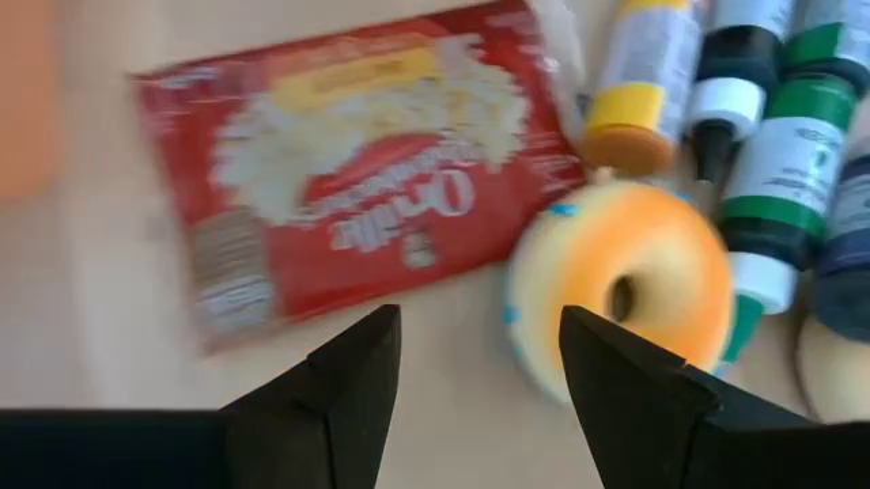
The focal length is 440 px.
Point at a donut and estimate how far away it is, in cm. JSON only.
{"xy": [620, 231], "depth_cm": 15.0}
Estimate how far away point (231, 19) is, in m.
0.181
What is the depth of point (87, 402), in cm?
14.8
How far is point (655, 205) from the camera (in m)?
0.154
